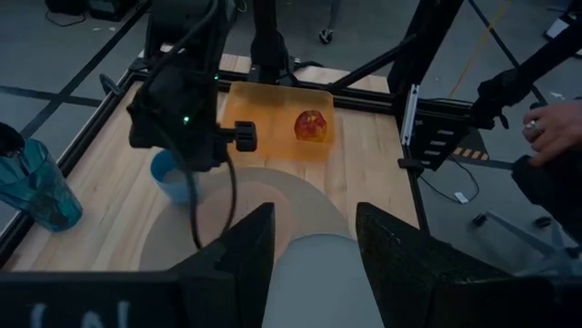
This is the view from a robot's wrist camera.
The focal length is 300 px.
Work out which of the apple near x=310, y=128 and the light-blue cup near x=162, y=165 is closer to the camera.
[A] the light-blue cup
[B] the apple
[A] the light-blue cup
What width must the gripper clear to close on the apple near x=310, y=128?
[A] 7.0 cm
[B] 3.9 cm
[A] 7.0 cm
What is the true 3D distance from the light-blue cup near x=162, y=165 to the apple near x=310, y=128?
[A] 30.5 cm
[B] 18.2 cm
[A] 30.5 cm
